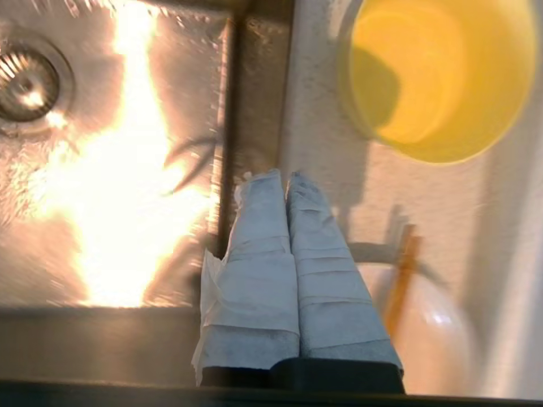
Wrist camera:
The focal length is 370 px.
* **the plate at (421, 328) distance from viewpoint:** 295 mm
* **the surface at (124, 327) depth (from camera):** 434 mm
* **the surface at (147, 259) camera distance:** 450 mm
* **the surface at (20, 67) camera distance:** 388 mm
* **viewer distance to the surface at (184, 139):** 438 mm
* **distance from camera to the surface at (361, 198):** 271 mm
